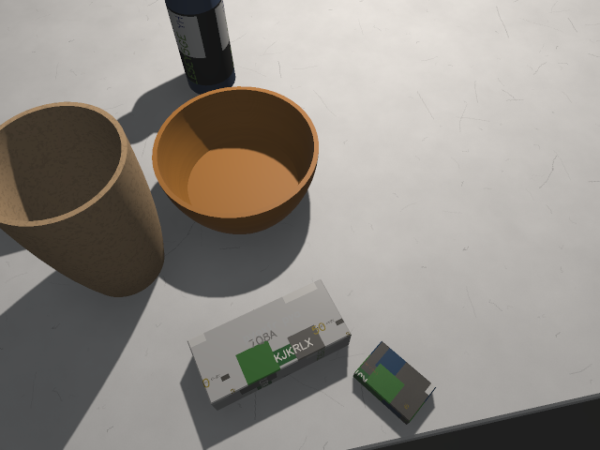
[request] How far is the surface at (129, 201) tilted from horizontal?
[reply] 89 deg
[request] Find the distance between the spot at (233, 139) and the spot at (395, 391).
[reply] 0.275 metres
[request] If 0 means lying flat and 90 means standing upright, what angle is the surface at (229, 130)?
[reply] 67 deg
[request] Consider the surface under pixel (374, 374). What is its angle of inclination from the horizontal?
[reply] 0 deg
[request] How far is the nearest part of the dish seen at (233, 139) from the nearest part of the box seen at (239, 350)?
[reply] 0.061 metres
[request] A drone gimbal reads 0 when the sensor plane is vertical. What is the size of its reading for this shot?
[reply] 60 deg
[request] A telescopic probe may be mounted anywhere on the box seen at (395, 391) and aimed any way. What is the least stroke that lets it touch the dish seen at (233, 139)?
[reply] 0.126 metres
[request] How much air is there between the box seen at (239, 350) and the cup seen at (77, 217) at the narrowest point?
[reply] 0.064 metres
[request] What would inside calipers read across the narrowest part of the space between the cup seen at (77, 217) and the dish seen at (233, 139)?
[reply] 0.012 metres
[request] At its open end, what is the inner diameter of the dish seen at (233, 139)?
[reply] 0.132 metres
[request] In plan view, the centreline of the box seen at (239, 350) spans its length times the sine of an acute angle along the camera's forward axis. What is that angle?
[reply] 26 deg
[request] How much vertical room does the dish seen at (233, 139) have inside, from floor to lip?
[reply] 0.052 metres
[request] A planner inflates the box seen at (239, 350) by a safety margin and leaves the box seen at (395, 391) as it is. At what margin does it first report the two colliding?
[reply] 0.018 metres
